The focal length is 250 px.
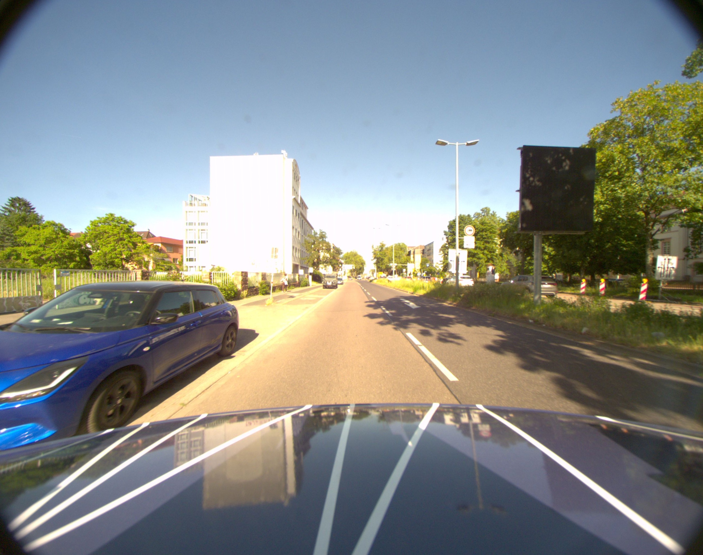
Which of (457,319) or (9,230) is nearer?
(457,319)

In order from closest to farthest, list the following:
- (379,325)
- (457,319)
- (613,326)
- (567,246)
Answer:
(613,326)
(379,325)
(457,319)
(567,246)

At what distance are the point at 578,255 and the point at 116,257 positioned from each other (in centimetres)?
6927

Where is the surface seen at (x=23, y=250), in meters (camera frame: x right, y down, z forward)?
(-59.71, -5.35, 44.69)

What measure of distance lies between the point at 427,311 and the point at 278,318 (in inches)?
253

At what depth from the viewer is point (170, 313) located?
3.79m

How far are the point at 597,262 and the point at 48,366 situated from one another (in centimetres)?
4166

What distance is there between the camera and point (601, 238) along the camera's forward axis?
23.3 meters

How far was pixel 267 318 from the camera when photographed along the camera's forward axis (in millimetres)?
10102

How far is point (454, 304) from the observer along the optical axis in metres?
12.3

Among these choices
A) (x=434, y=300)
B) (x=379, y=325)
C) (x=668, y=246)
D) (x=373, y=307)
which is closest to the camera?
(x=379, y=325)

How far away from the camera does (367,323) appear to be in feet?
28.3

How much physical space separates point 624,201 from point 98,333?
30860 mm

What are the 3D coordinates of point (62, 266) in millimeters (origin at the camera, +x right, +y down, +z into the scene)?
(-55430, -2684, 47106)

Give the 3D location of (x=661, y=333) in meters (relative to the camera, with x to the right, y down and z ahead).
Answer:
(6.21, 1.07, 4.97)

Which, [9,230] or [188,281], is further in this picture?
[9,230]

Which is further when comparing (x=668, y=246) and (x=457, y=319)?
(x=668, y=246)

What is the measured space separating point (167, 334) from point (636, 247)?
42.4 m

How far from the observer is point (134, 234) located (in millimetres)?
47279

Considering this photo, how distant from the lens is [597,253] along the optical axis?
28.8 metres

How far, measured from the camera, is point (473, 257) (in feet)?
151

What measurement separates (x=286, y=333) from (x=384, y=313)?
15.1ft

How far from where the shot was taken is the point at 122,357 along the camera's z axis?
2629 mm
